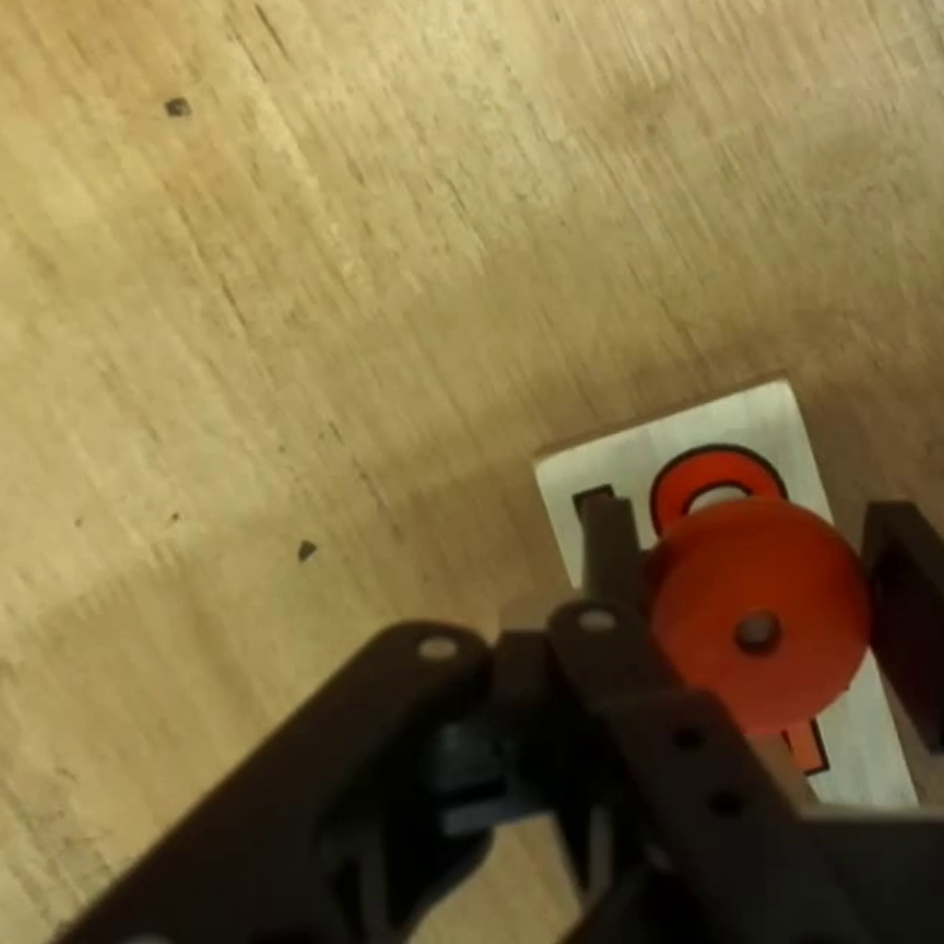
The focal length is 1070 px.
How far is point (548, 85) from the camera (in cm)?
21.2
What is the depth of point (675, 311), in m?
0.22
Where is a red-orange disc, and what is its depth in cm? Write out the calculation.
Location: (753, 561)
Endpoints: (679, 524), (844, 689)
Span in pixels = sqrt((844 - 679)^2 + (689 - 524)^2) = 233 px
Physical span ≈ 3.5 cm
Depth = focal length * physical span / span in pixels = 1070 * 3.5 / 233 = 16.1 cm
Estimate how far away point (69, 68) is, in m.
0.21
